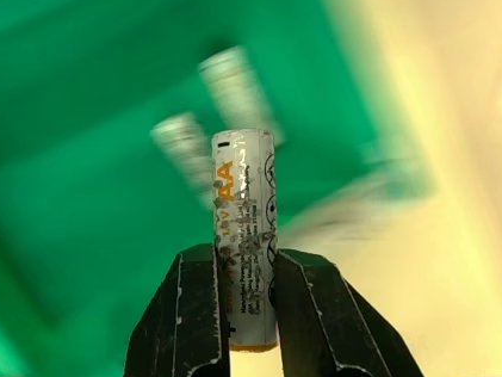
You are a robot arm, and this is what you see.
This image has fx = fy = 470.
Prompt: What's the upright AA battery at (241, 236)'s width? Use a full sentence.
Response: A grasp on the upright AA battery at (241, 236) requires a jaw opening of about 0.5 in.

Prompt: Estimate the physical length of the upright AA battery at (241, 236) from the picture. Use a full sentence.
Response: Physically, the upright AA battery at (241, 236) is about 1.9 in in length.

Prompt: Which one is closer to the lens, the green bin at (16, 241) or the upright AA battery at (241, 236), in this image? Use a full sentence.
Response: Depth-wise, of the green bin at (16, 241) and the upright AA battery at (241, 236), the nearer is the upright AA battery.

